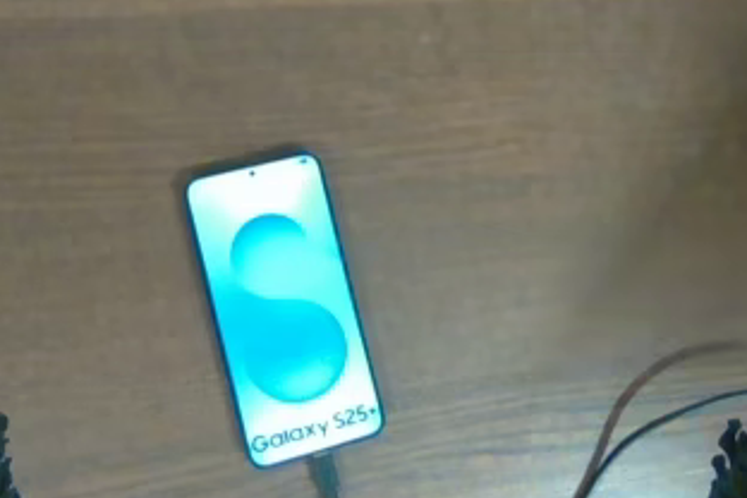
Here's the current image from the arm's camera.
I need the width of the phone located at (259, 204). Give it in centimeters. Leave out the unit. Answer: 7
